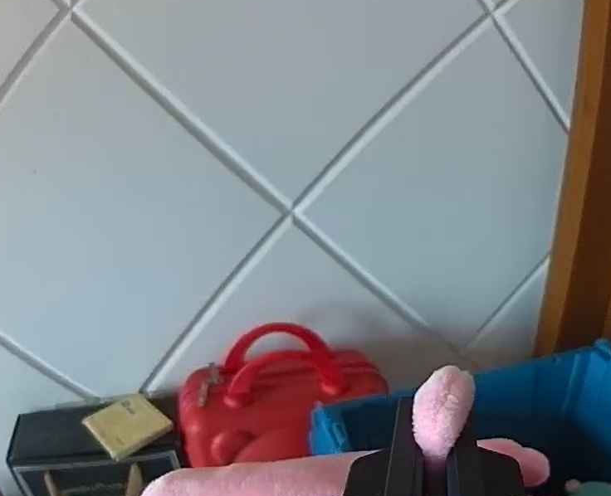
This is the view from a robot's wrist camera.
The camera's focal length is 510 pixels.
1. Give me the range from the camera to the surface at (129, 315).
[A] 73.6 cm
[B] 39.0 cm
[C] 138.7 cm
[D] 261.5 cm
A
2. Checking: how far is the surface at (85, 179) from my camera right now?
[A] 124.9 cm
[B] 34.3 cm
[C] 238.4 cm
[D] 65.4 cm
D
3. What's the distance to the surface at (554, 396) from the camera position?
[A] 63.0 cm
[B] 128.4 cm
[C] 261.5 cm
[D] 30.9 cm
A
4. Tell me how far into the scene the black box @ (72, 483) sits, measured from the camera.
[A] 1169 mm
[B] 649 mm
B
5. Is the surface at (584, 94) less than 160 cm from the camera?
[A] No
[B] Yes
B
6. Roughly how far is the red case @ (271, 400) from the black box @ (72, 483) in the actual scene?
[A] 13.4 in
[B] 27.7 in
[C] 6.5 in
A
